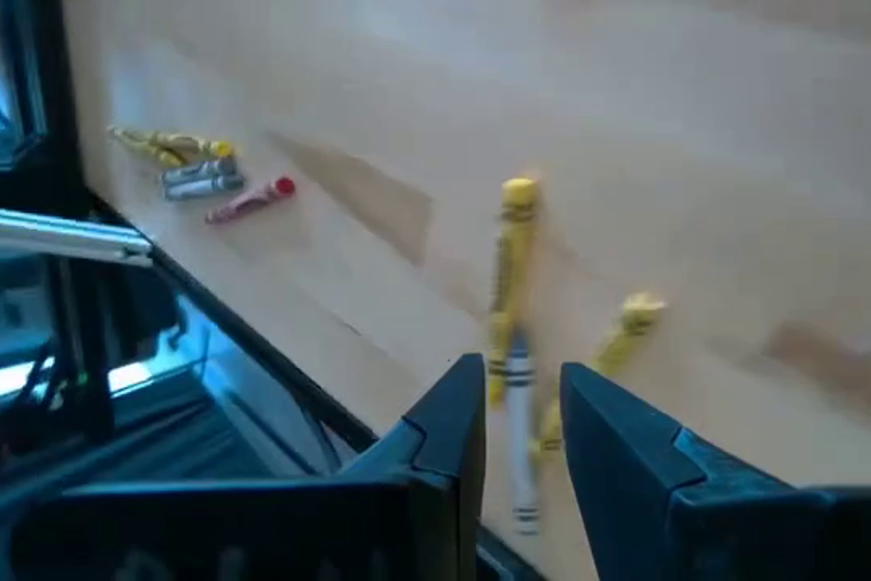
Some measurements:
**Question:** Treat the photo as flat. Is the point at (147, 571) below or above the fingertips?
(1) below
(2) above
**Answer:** (1)

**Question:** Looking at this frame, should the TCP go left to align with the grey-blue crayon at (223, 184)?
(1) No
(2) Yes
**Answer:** (2)

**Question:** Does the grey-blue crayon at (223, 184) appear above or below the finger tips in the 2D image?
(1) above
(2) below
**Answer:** (1)

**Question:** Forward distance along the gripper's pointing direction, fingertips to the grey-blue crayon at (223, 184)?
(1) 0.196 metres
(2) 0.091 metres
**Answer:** (1)

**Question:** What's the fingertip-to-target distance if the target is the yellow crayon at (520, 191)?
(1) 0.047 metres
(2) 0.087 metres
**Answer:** (2)

